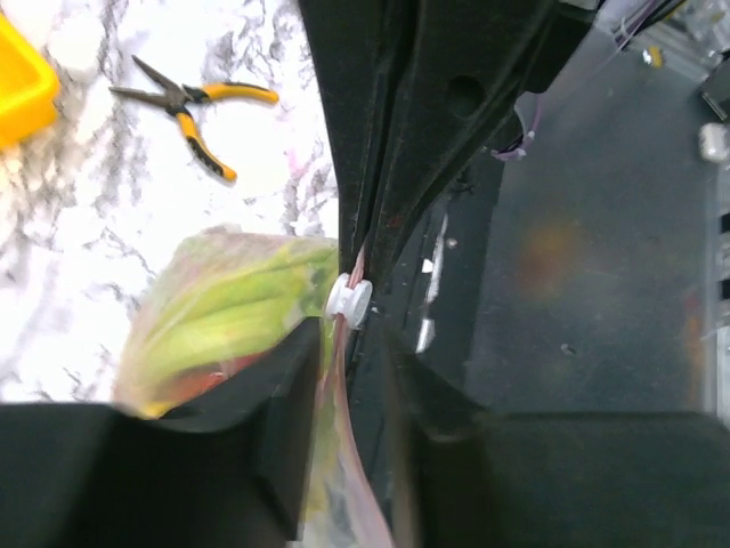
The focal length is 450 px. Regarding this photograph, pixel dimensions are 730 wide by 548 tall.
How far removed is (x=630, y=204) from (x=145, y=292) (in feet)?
2.057

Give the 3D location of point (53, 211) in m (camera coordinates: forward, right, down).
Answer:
(0.401, -0.286, -0.061)

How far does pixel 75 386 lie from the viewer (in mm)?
375

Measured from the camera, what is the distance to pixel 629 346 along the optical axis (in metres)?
0.569

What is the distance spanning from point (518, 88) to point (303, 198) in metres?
0.374

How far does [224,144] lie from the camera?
46.6 cm

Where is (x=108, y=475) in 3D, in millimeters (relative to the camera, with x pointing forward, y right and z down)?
(36, -21, 16)

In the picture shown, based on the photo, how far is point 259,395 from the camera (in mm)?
84

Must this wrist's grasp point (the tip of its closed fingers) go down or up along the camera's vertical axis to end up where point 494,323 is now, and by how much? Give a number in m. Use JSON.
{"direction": "down", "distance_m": 0.032}

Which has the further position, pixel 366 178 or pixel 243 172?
pixel 243 172

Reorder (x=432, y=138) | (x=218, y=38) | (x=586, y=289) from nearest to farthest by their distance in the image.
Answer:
1. (x=432, y=138)
2. (x=218, y=38)
3. (x=586, y=289)

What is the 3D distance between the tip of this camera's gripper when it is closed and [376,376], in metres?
0.323

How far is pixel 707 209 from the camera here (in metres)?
0.676

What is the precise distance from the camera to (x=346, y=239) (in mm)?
132

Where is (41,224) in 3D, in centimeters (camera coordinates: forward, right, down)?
(39.6, -29.2, -4.9)

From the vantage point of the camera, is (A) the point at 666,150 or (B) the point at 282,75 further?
(A) the point at 666,150

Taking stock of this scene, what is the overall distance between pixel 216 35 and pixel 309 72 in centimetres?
10.8

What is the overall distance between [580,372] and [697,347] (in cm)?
20.8

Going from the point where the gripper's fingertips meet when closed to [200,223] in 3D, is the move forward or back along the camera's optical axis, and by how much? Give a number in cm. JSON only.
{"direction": "forward", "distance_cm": 29.1}

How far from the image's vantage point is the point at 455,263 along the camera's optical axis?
518 mm

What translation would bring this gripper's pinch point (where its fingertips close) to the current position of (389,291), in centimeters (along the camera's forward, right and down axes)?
(33.9, 3.0, -0.5)

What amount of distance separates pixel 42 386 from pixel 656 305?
2.307ft

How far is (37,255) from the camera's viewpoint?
0.389 m

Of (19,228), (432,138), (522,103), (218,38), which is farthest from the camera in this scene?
(522,103)

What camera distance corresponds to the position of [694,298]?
625 mm

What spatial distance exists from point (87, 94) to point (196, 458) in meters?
0.508

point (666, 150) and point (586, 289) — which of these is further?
point (666, 150)
